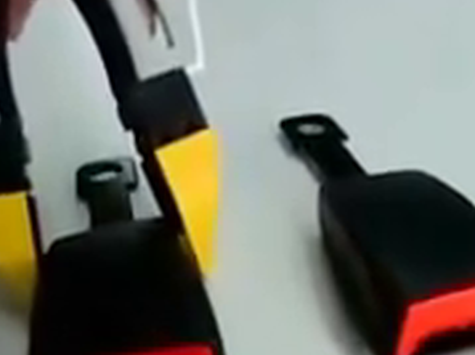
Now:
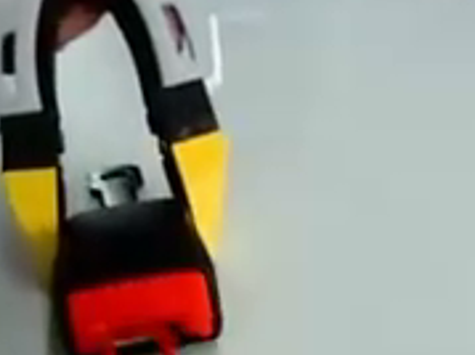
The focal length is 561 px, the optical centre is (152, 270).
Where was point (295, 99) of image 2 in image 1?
[431, 49]
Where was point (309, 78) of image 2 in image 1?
[430, 26]
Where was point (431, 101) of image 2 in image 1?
out of view
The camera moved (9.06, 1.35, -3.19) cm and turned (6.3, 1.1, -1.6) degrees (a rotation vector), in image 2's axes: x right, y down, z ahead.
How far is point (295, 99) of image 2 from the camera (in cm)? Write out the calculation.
Same point in image 1: (431, 49)
Lens distortion: too large to triangulate
Estimated depth ~ 39.8 cm
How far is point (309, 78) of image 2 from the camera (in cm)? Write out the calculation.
Same point in image 1: (430, 26)
Lens distortion: too large to triangulate
Estimated depth ~ 43.9 cm
